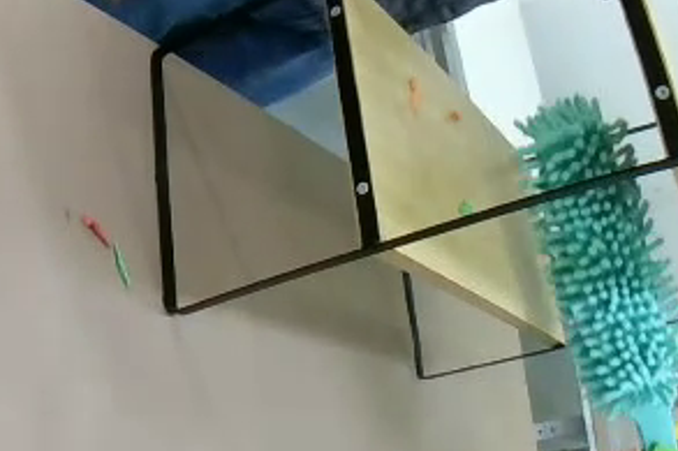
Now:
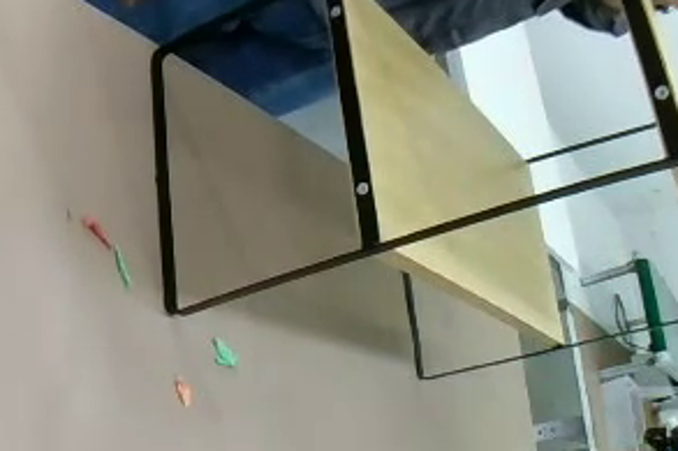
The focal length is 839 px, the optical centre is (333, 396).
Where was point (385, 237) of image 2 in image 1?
[385, 236]
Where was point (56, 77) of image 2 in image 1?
[54, 76]
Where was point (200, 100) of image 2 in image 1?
[199, 98]
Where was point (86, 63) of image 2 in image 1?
[85, 62]
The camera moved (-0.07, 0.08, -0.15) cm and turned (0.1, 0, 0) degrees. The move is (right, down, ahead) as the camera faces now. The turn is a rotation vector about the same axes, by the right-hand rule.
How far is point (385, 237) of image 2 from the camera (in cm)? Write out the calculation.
Same point in image 1: (385, 236)
Lens distortion: small
With the camera's turn undone = (385, 236) rotated by (-0.1, 0, 0) degrees = (385, 238)
Shift in y = 238 - 237 = 1 px, too small to triangulate
Estimated depth ≈ 47.9 cm
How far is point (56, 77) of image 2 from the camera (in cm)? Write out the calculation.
Same point in image 1: (54, 76)
Lens distortion: too large to triangulate
Estimated depth ≈ 49.0 cm
